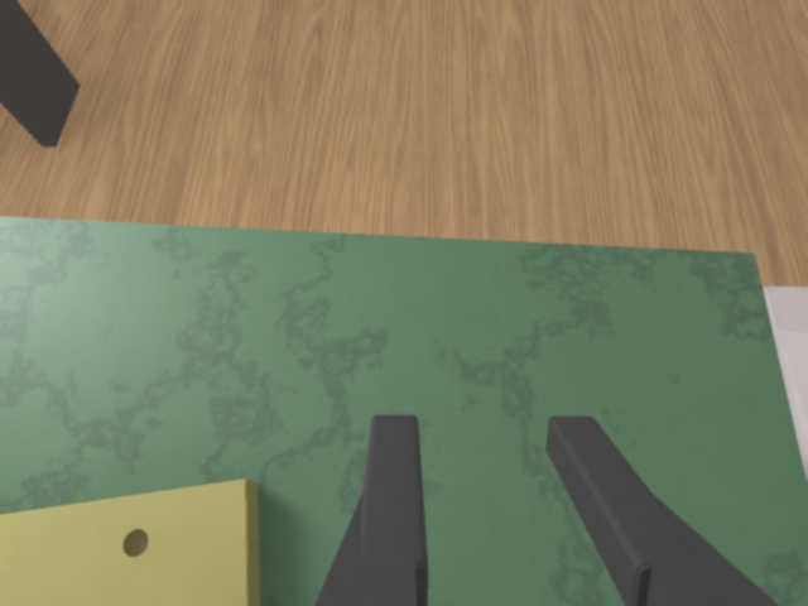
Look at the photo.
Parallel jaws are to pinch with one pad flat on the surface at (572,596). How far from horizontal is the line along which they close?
90 deg

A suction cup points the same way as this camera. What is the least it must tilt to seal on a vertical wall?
66 deg

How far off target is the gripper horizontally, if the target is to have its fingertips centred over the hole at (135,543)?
105 millimetres

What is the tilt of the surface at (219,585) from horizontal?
0 deg

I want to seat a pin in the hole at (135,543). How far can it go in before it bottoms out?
4 millimetres

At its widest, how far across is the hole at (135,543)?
8 millimetres

